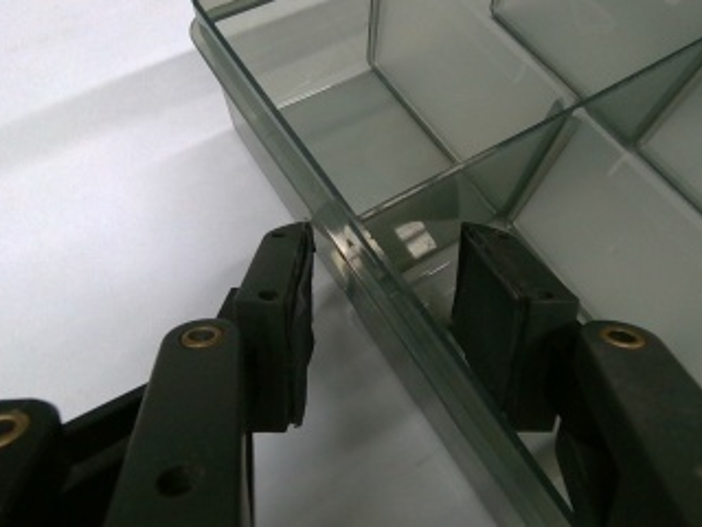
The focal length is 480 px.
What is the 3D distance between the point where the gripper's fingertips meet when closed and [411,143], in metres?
0.046

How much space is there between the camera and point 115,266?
0.116 metres

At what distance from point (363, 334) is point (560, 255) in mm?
50

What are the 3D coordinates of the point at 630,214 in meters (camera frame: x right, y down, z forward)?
(0.052, -0.009, 0.088)

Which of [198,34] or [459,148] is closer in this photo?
[198,34]

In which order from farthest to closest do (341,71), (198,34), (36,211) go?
(341,71) > (36,211) > (198,34)

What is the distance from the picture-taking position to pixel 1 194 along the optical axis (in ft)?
0.404

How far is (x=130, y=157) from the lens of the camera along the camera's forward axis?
130mm

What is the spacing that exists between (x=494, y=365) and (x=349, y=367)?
38 millimetres

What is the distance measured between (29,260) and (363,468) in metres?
0.093

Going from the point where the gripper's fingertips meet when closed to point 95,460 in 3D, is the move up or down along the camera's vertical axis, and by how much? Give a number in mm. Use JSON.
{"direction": "down", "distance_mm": 18}

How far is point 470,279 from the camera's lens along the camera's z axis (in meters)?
0.087

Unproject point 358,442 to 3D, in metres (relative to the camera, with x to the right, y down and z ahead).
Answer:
(0.002, 0.038, 0.100)

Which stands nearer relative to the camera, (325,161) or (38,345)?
(38,345)

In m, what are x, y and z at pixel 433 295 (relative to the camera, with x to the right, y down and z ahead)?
(0.018, 0.007, 0.105)

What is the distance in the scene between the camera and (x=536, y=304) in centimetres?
6.8

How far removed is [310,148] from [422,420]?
0.077 m

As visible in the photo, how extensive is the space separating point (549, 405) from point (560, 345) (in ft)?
0.034

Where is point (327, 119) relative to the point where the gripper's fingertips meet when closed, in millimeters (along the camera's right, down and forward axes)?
(-18, -48, 24)

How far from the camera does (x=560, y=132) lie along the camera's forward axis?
0.296 ft

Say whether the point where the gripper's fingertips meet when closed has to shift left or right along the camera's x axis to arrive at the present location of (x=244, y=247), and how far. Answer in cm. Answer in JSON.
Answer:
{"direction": "left", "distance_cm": 3.8}

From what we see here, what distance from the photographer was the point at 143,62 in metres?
0.145

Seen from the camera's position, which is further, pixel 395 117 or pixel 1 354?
pixel 395 117

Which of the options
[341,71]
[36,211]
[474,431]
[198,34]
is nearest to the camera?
[474,431]

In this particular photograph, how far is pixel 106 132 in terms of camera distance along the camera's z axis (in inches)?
5.23

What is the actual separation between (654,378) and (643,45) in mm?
100

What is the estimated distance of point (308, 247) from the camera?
94 millimetres
